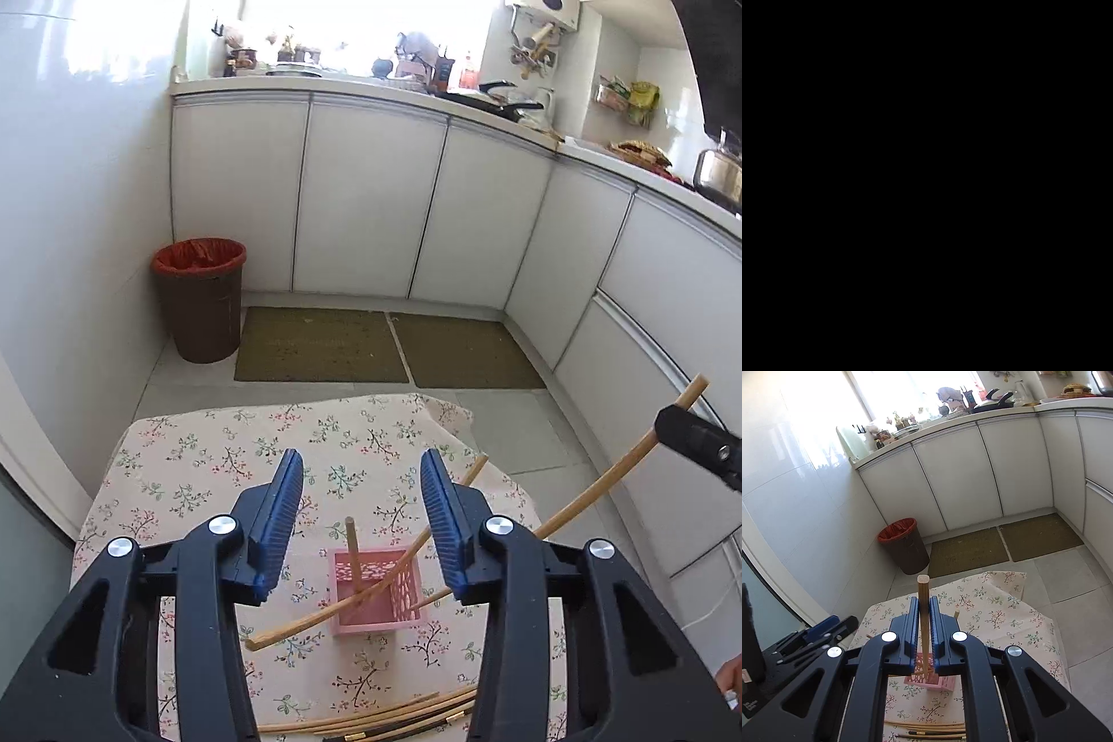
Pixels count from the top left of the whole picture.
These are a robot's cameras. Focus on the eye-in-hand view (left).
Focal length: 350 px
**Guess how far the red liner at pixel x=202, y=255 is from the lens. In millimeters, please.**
916 mm

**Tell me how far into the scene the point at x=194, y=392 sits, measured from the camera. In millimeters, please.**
859 mm

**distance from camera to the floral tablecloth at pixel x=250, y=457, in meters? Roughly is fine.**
0.44 m

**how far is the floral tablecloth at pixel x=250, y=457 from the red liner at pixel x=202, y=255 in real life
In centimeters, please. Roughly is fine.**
74 cm

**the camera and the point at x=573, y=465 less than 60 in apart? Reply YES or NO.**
YES

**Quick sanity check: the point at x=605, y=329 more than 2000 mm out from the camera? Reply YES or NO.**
NO

